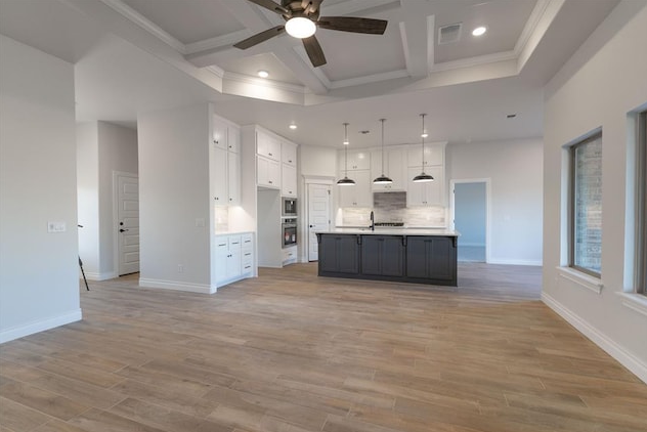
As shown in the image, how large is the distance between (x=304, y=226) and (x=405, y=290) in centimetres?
359

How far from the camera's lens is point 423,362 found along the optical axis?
247 centimetres

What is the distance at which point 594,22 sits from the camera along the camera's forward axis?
8.91 feet

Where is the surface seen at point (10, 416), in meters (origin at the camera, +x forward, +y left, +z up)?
(1.87, 1.95, -1.25)

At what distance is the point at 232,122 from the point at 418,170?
460 cm

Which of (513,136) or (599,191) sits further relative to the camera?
(513,136)

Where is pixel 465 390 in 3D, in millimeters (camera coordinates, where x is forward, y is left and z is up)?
(2076, -991, -1219)

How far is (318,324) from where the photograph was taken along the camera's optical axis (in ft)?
11.0

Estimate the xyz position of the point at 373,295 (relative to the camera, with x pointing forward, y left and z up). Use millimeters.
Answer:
(4525, -755, -1205)

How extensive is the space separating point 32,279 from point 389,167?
7.00 metres

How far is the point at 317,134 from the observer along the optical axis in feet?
22.1

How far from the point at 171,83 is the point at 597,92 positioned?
486 cm

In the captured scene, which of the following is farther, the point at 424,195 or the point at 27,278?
the point at 424,195

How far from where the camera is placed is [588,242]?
3260mm

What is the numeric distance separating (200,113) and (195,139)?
431mm

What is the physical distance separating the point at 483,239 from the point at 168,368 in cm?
1204

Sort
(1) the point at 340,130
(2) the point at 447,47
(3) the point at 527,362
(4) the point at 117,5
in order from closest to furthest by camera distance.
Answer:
(3) the point at 527,362, (4) the point at 117,5, (2) the point at 447,47, (1) the point at 340,130

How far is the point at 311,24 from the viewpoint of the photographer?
2.18 metres

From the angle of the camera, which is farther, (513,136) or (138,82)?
(513,136)

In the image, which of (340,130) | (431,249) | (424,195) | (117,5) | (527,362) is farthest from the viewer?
(424,195)

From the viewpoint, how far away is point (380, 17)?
294 cm

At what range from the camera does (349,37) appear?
3.40 metres

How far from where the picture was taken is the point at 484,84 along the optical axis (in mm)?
4102
